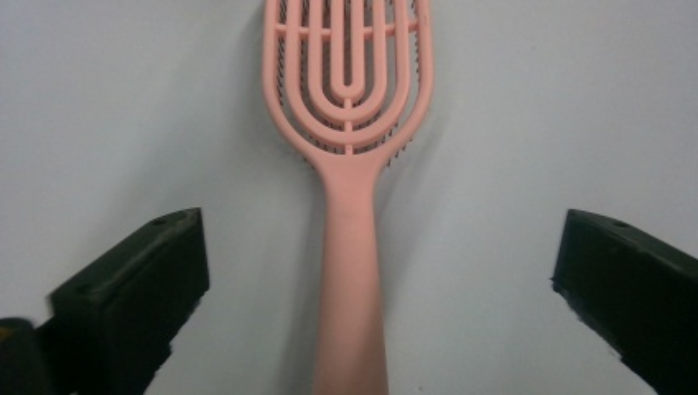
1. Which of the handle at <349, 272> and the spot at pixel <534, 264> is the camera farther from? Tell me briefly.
The spot at pixel <534, 264>.
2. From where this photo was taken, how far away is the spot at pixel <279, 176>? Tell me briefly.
About 17.7 cm.
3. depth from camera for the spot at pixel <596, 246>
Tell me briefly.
Around 7.8 cm.
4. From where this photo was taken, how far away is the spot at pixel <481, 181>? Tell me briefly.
Close to 18.0 cm.
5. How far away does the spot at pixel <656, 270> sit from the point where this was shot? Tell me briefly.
6.5 cm, roughly.
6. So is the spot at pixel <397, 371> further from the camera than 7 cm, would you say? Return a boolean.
True
